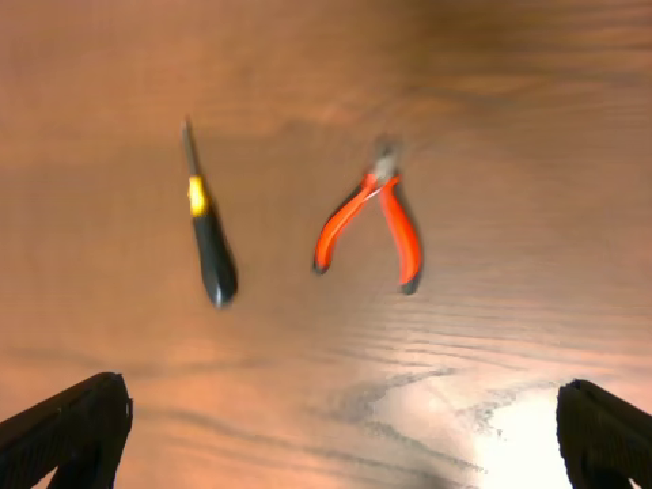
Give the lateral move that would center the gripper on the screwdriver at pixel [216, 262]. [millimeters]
left 101 millimetres

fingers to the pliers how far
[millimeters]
231 millimetres

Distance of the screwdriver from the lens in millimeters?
346 millimetres

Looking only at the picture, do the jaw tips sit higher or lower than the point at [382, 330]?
lower

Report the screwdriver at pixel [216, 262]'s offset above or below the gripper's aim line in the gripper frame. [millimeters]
down 93 millimetres

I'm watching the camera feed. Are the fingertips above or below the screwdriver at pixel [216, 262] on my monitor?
below

